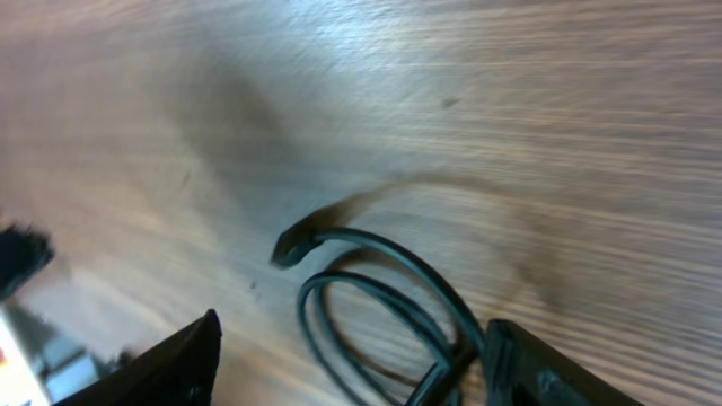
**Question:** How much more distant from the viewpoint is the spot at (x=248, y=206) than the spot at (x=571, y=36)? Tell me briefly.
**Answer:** 10.9 cm farther.

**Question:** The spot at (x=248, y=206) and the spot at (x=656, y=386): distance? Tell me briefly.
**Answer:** I'd say 20.7 cm.

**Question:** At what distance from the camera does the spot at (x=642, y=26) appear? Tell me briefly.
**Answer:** It's about 10.2 cm away.

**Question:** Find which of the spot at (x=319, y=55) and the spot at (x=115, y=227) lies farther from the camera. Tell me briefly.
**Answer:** The spot at (x=115, y=227) sits farther back.

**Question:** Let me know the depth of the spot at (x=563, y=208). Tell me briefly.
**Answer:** Estimated at 13.0 cm.

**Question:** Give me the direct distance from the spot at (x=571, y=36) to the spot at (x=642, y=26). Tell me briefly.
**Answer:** Somewhere around 1.7 cm.

